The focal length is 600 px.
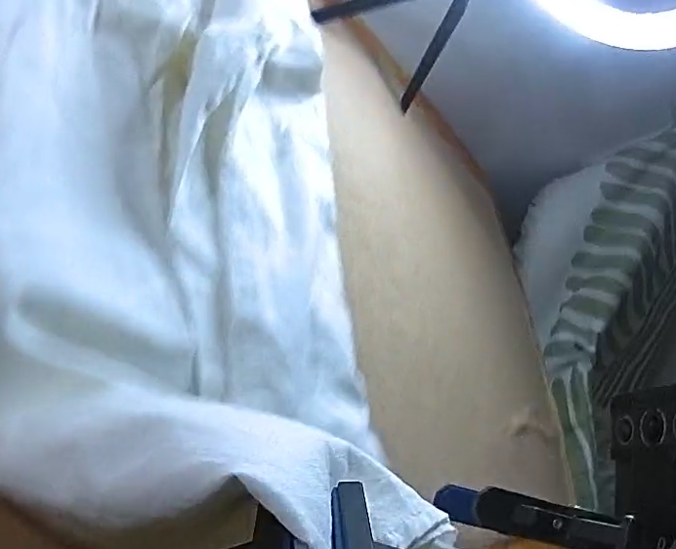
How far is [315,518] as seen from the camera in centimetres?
10.4

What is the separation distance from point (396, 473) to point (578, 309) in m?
0.679

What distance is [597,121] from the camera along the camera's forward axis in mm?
893

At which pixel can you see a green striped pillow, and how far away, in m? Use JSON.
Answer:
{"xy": [627, 253], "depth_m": 0.908}

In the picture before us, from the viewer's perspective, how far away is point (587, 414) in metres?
0.844

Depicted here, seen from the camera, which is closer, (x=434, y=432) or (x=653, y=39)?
(x=434, y=432)

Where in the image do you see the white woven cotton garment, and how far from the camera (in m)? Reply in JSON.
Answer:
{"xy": [148, 204], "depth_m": 0.218}

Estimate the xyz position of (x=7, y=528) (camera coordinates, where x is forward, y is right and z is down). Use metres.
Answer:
(0.134, -0.089, 0.066)

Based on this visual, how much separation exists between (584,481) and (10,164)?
858 mm

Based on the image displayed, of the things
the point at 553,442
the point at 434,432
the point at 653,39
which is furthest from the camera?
the point at 553,442

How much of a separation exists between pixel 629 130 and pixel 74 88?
0.940m

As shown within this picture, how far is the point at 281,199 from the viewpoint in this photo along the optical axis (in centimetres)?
27.9

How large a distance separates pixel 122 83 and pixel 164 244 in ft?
0.253

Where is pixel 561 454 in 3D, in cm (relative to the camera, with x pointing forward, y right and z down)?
(72.4, 29.1, 22.7)

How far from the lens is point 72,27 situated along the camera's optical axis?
219 mm

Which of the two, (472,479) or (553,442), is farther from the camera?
(553,442)

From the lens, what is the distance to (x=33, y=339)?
144mm

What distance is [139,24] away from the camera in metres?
0.251

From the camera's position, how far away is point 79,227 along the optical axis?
0.591 ft
